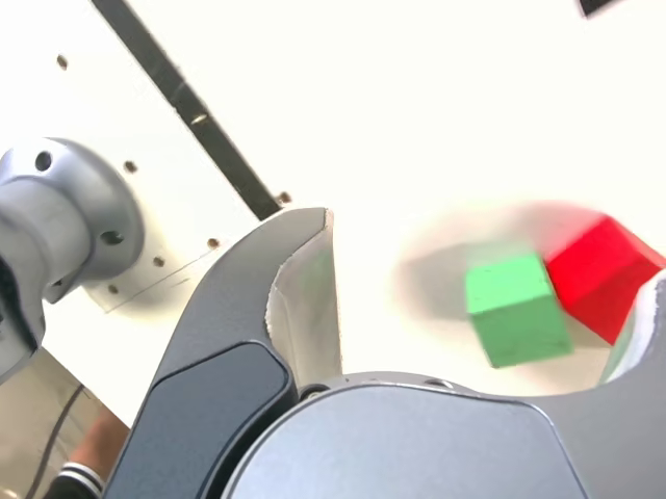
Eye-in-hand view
Query: does the surface at (229,200) sit further than 11 centimetres away from the lens
Result: yes
Query: How far into the scene is the surface at (213,299), counting from the camera, in centimetres?
Result: Depth: 8.3 centimetres.
Query: Range to the surface at (146,81), in centimetres?
Result: The camera is 22.5 centimetres from the surface at (146,81).
Query: How far from the camera would you say the surface at (197,210) is, in centimetres?
Result: 26.0 centimetres, roughly.
Query: Depth of the surface at (630,205) from the viewer, in centimetres?
Result: About 19.7 centimetres.
Query: Report the depth value at the surface at (543,239). [centimetres]
Result: 21.5 centimetres from the camera.
Query: Tell me if the surface at (553,350) is beyond 10 centimetres from the camera.
Result: yes
Query: Compute the norm of the vector from the surface at (146,81) to the surface at (543,239). [centimetres]
Result: roughly 23.4 centimetres
